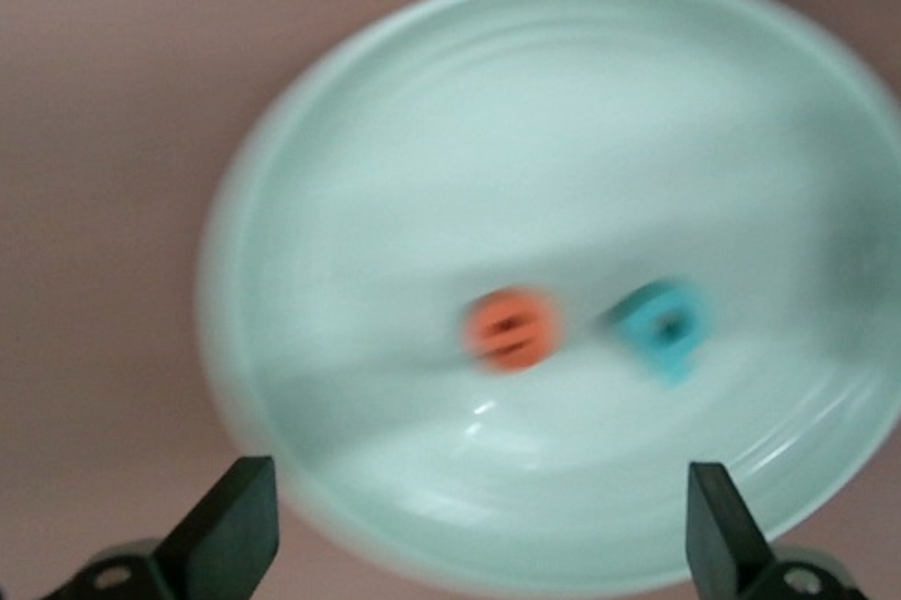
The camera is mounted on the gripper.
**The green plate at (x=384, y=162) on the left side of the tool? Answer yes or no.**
Yes.

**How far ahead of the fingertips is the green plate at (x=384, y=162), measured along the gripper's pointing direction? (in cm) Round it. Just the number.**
4

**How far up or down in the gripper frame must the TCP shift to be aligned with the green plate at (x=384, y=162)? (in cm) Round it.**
up: 7

